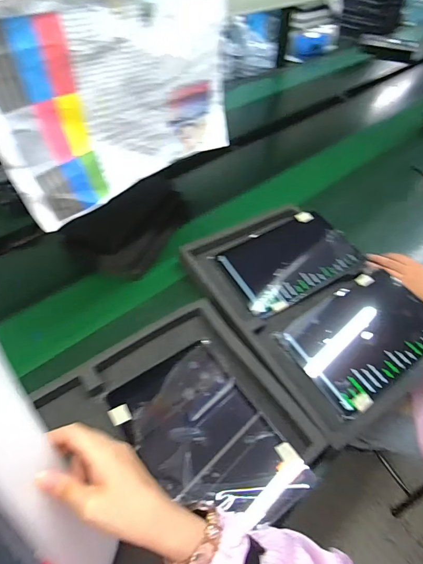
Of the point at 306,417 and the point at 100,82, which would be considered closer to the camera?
the point at 100,82

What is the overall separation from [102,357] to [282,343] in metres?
0.28

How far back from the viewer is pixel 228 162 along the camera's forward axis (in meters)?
1.06

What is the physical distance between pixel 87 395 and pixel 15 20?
43.1cm

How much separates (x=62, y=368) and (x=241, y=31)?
1535mm

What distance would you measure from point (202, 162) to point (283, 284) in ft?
1.75

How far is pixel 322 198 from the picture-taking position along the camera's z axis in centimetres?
135.8

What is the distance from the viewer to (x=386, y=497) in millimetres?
962

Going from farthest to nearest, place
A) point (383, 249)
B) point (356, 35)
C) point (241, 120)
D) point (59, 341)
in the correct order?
point (356, 35) > point (241, 120) > point (383, 249) > point (59, 341)

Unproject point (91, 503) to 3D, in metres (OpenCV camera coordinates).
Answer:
(-0.094, 0.174, 0.286)

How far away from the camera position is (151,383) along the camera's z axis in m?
0.53

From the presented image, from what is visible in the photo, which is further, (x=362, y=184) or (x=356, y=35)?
(x=356, y=35)

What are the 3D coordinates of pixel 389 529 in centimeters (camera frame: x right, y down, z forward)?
(46.5, 64.4, 91.9)

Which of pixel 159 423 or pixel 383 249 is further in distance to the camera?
pixel 383 249

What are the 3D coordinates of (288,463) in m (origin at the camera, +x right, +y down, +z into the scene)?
(0.093, 0.217, 0.426)

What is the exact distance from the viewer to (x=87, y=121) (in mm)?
392

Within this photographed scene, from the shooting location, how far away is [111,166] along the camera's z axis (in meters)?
0.44

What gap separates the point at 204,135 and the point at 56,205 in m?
0.24

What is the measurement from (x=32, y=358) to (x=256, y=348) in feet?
1.16

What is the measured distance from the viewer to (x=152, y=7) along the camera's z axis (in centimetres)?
35.6

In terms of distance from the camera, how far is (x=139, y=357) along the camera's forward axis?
547mm

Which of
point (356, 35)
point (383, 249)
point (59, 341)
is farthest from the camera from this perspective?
point (356, 35)

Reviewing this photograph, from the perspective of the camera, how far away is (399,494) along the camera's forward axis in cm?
96.0
